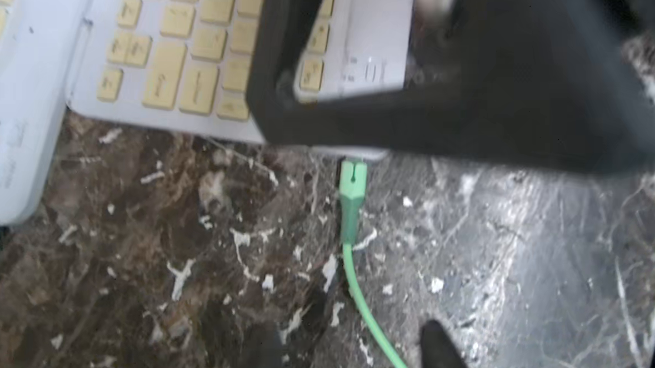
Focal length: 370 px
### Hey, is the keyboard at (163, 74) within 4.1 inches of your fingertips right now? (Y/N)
N.

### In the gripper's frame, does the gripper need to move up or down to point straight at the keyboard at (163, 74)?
Up.

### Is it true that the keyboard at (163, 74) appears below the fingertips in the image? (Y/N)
N.

